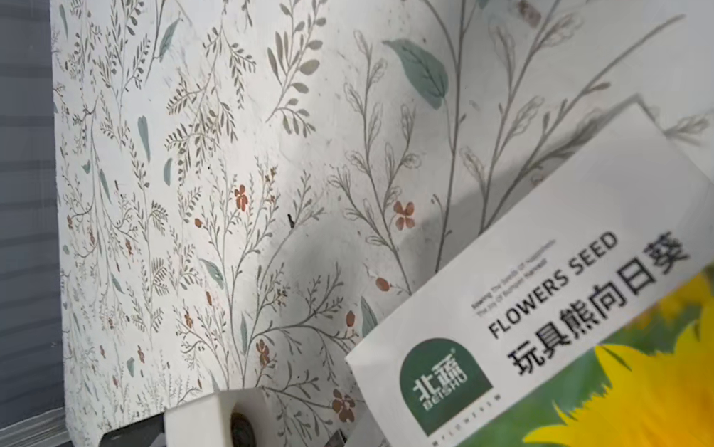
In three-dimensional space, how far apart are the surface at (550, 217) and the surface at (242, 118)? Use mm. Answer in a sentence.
The real-world distance between the surface at (550, 217) and the surface at (242, 118) is approximately 189 mm.
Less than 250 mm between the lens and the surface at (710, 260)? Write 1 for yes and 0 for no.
1
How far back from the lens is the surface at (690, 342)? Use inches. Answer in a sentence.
From the lens, the surface at (690, 342) is about 4.6 in away.
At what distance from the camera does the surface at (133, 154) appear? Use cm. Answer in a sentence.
Seen from the camera, the surface at (133, 154) lies at a depth of 40.6 cm.
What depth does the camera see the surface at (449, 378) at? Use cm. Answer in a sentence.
The surface at (449, 378) lies at roughly 15.1 cm from the camera.
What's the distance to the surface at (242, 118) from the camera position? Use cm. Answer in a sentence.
The surface at (242, 118) sits 27.8 cm from the camera.
